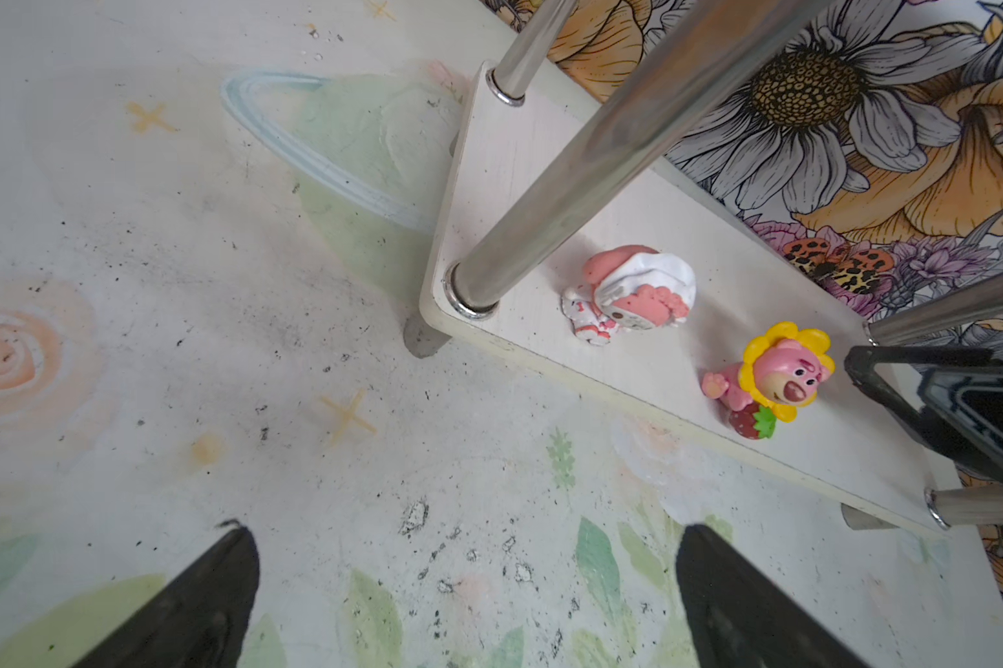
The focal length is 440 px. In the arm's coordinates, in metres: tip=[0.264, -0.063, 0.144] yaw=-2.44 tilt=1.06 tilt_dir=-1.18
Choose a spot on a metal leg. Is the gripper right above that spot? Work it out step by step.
Metal leg: at (590, 167)
Spot straight below the gripper: (322, 566)
Offset right in the picture: about 0.028 m
Offset up in the picture: about 0.100 m
Picture right, in the arm's axes = (cos(yaw), sin(yaw)) = (cos(-2.44), sin(-2.44)) = (-0.764, -0.645)
Picture up, in the arm's axes = (-sin(yaw), cos(yaw)) = (0.645, -0.764)
Move = offset right * picture right + offset up * picture up = 0.028 * (-0.764, -0.645) + 0.100 * (0.645, -0.764) = (0.043, -0.094) m
Target = tip + move = (0.264, -0.063) + (0.043, -0.094) = (0.307, -0.157) m
Distance to move = sqrt(0.043^2 + (-0.094)^2) = 0.103 m
Lined up (within 0.02 m)? 0.103 >= 0.02, so no
